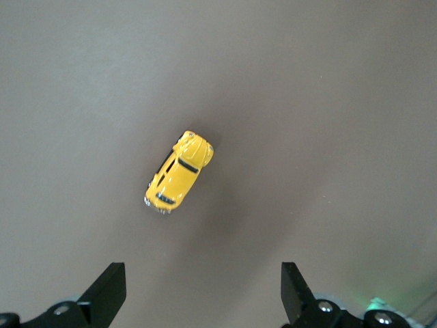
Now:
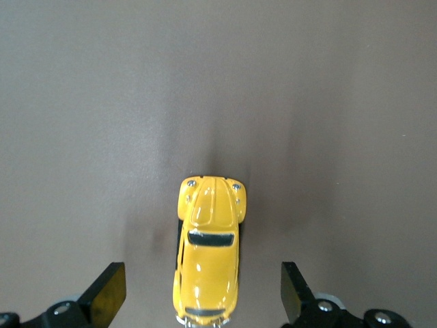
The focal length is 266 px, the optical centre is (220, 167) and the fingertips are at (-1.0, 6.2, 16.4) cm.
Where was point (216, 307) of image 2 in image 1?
[172, 198]
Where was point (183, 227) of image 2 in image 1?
[175, 153]
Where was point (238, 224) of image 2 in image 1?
[202, 166]
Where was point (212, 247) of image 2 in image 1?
[187, 170]
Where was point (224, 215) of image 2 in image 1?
[199, 158]
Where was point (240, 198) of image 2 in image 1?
[209, 155]
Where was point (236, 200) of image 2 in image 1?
[207, 155]
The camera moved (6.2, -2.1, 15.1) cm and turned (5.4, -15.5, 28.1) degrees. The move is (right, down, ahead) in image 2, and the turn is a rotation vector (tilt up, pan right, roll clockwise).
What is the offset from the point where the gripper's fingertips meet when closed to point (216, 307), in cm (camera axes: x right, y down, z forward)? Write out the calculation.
Match in image 1: (172, 198)
Lens distortion: small
With the camera's turn undone = (172, 198) rotated by (-5.4, 15.5, -28.1) degrees = (268, 225)
Disparity in y = 225 - 307 = -82 px
Pixels from centre = 225 - 167 = 58 px
Depth = (focal length * move down - pixels from centre * move ahead) / disparity = (266 * (-2.1) - 58 * 15.1) / (-82) = (-558.6 - 875.8) / (-82) = -1434.4 / (-82) = 17.5 cm
Right of the camera = (x - centre x) * depth / focal length = (216 - 220) * 17.5 / 266 = -0.3 cm
Down from the camera = (y - centre y) * depth / focal length = (307 - 167) * 17.5 / 266 = 9.2 cm
From the fingertips = (right, down, depth) - fingertips = (-0.3, 9.2, 17.5) - (-1.0, 6.2, 16.4) = (0.7, 3.0, 1.1) cm
If I closed now, would that point be between the fingertips? no
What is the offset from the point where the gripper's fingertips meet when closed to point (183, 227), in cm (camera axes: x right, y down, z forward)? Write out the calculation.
Match in image 1: (175, 153)
Lens distortion: small
With the camera's turn undone = (175, 153) rotated by (-5.4, 15.5, -28.1) degrees = (249, 183)
Disparity in x = 249 - 183 = 66 px
Pixels from centre = 249 - 220 = 29 px
Depth = (focal length * move right - pixels from centre * move ahead) / disparity = (266 * 6.2 - 29 * 15.1) / 66 = (1649.2 - 437.9) / 66 = 1211.3 / 66 = 18.4 cm
Right of the camera = (x - centre x) * depth / focal length = (183 - 220) * 18.4 / 266 = -2.6 cm
Down from the camera = (y - centre y) * depth / focal length = (227 - 167) * 18.4 / 266 = 4.2 cm
From the fingertips = (right, down, depth) - fingertips = (-2.6, 4.2, 18.4) - (-1.0, 6.2, 16.4) = (-1.6, -2.0, 2.0) cm
If I closed now, would that point be between the fingertips? no
